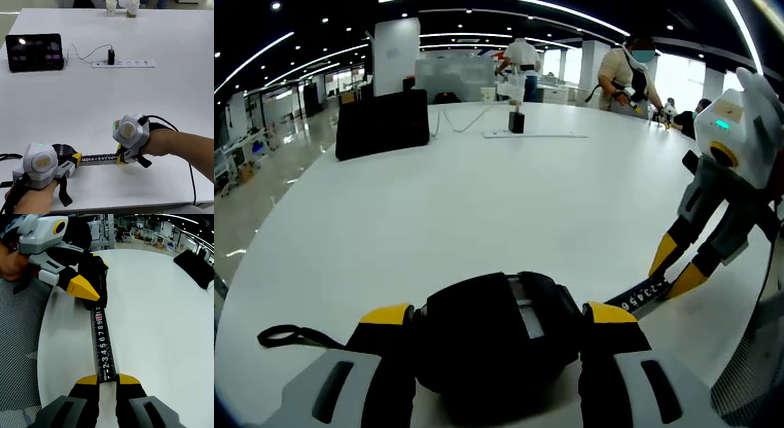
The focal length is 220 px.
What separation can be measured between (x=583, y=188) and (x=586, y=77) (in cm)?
588.2

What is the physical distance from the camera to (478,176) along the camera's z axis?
0.35 m

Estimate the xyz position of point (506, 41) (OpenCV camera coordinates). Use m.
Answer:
(0.178, -4.806, 4.706)

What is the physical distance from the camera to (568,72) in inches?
190.19

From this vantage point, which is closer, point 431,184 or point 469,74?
point 431,184

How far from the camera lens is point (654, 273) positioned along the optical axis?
0.17 metres

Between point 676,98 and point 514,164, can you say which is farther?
point 676,98

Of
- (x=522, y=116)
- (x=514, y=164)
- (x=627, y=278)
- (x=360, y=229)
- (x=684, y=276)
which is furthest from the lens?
(x=522, y=116)

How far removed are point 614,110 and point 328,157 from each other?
1638 millimetres

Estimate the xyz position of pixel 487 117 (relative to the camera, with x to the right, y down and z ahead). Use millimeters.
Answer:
(-40, -346, 723)

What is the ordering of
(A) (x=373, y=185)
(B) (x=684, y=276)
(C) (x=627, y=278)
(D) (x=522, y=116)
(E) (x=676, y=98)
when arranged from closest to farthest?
1. (B) (x=684, y=276)
2. (C) (x=627, y=278)
3. (A) (x=373, y=185)
4. (D) (x=522, y=116)
5. (E) (x=676, y=98)

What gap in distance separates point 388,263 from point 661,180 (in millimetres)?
537

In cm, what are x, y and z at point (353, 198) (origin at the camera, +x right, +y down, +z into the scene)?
(-23.1, -2.3, 29.0)

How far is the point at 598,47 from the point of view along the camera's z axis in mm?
3990

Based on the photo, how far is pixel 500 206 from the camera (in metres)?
0.29

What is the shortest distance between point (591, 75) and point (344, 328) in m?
6.16

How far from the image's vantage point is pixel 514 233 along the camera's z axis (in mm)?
246

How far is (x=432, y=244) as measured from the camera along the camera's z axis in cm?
22.7

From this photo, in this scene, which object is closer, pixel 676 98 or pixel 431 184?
pixel 431 184

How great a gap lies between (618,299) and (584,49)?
6379 mm

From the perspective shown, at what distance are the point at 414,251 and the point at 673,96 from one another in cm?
597.6

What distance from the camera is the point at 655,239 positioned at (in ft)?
0.78

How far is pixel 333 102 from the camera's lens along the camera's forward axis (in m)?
3.62
